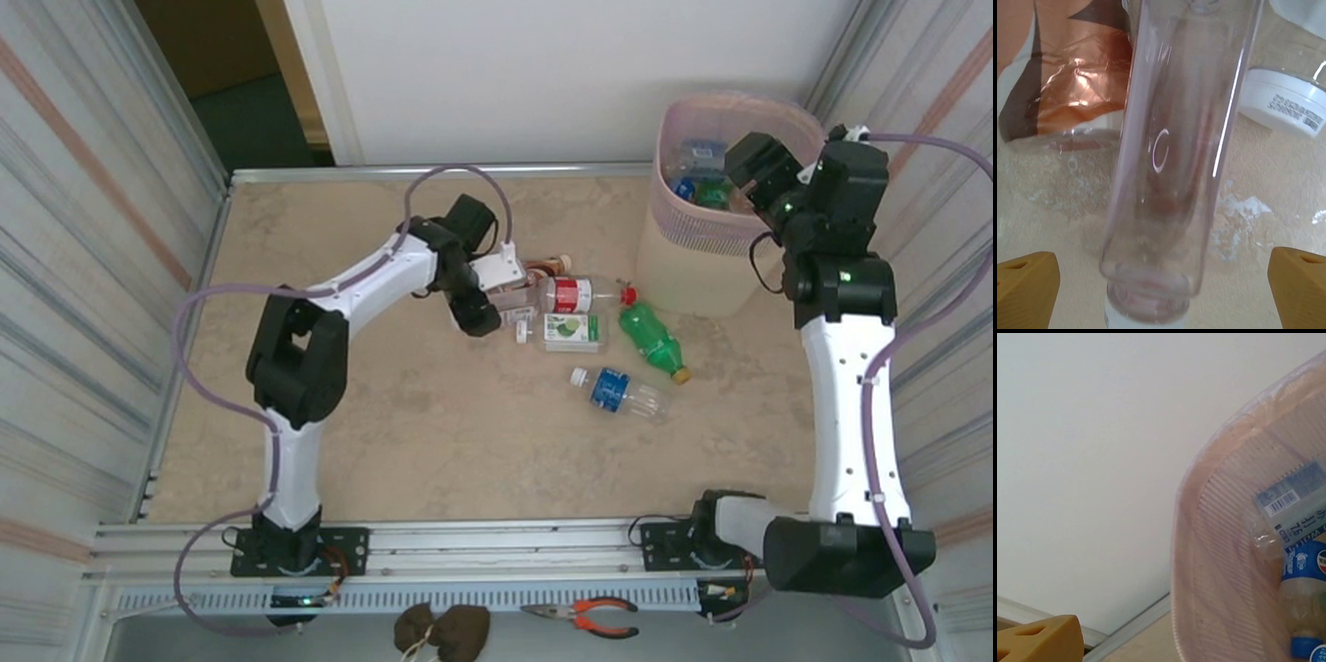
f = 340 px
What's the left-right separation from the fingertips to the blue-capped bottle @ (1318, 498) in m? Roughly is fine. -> right 0.10 metres
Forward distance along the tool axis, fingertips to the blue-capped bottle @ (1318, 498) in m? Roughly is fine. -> ~0.23 metres
